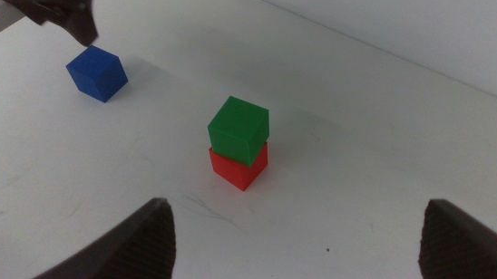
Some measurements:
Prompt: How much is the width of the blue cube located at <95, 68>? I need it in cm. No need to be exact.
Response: That'd be about 7 cm.

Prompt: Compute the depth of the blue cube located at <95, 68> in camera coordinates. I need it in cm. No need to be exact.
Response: Close to 55 cm.

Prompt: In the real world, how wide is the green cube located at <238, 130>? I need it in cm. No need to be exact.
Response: I'd estimate 7 cm.

